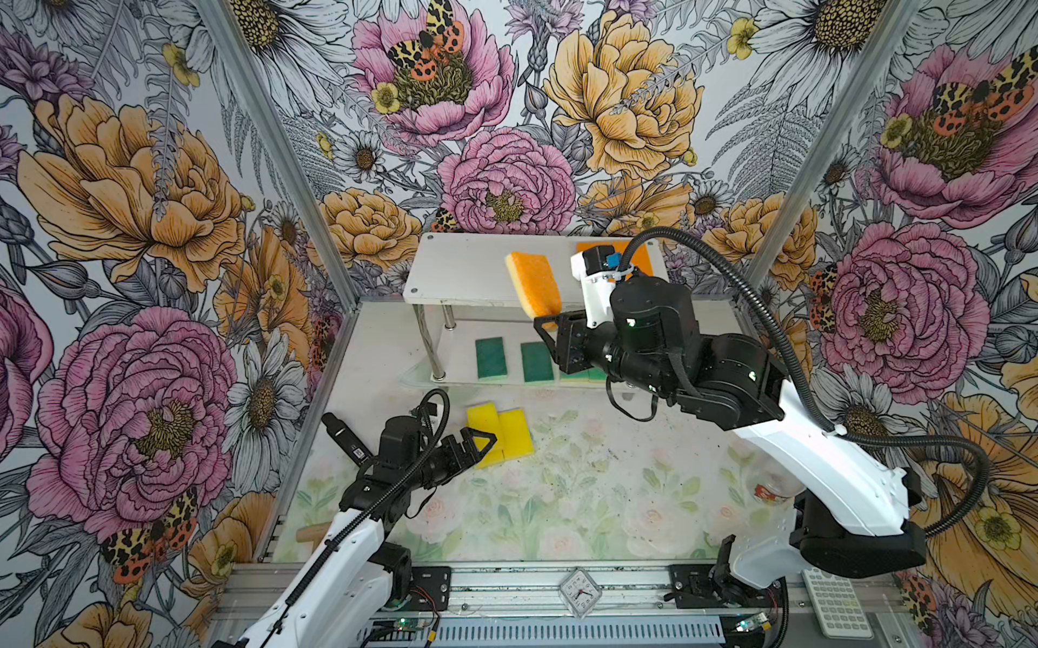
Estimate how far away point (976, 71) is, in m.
0.627
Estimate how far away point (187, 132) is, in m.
0.681
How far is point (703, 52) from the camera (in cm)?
81.0
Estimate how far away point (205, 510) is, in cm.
71.4
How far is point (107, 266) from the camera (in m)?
0.553
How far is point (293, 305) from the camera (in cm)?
99.1
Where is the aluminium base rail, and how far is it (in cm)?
(493, 606), 74.4 cm
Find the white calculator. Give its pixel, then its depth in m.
(833, 609), 0.717 m
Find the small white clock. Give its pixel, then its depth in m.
(578, 591), 0.736 m
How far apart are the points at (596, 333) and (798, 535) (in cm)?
34.0
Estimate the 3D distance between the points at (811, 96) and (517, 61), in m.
0.620
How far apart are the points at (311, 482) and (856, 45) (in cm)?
141.3
